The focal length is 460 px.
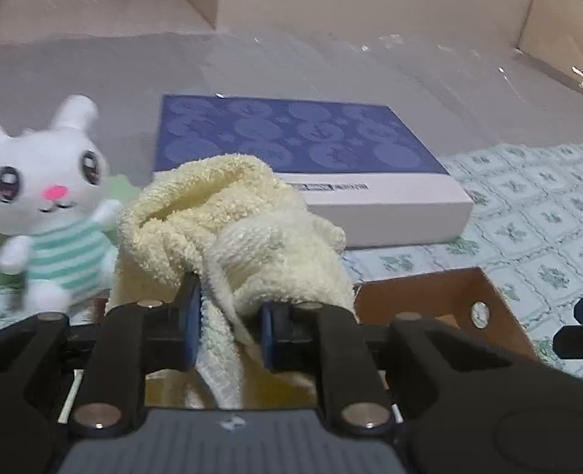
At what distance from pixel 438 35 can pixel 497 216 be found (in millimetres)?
1057

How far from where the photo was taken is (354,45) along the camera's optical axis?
1143mm

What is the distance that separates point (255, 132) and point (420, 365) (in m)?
0.51

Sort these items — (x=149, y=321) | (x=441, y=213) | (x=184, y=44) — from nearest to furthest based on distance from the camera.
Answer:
(x=149, y=321) < (x=441, y=213) < (x=184, y=44)

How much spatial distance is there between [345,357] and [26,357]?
58 millimetres

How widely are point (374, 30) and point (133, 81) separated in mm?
844

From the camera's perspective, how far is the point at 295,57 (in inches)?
39.09

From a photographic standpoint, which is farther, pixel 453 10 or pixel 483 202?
pixel 453 10

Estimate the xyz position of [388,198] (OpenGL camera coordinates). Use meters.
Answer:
(0.104, 0.039, -0.482)

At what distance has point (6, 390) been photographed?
5.9cm

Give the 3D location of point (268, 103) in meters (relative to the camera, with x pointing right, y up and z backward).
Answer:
(-0.031, 0.193, -0.643)

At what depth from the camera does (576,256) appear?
53.9 centimetres

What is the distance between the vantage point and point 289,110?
63.1 cm

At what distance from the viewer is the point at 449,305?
422mm

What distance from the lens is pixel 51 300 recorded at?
32.8cm

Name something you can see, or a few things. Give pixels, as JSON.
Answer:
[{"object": "cream terry-cloth towel", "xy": [227, 214]}]

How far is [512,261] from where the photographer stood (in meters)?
0.52

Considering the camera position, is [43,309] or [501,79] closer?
[43,309]
